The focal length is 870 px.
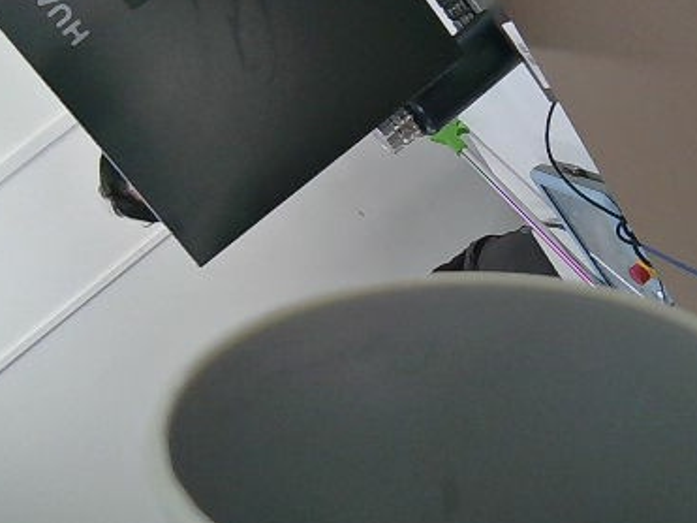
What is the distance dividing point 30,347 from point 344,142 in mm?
2133

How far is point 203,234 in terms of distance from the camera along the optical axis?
2.540 feet

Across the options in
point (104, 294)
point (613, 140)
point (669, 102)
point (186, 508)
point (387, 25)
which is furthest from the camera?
point (104, 294)

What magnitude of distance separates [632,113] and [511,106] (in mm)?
578

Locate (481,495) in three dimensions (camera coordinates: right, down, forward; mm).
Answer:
(23, 41, 151)

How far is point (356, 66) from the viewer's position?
79.3 centimetres

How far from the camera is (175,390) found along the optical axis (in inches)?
5.02

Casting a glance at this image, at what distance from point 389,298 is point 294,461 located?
31mm

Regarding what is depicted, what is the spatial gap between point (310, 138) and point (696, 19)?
368 millimetres

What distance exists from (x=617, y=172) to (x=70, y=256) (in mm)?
2129

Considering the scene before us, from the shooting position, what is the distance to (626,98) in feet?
2.192

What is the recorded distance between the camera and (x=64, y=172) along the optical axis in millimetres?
2564

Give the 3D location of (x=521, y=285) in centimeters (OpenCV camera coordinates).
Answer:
(2.9, 0.4, 14.3)

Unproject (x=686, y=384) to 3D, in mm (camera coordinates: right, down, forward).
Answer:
(53, 19, 134)

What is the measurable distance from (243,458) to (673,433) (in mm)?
68

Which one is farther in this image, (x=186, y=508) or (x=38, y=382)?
(x=38, y=382)

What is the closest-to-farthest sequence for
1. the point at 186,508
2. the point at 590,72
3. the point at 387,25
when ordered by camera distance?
the point at 186,508 < the point at 590,72 < the point at 387,25

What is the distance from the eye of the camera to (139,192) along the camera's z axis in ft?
2.529

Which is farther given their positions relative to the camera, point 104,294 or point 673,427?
point 104,294

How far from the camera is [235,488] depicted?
0.137 m

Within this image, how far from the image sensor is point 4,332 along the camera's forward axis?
8.635ft

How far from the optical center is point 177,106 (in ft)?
2.529
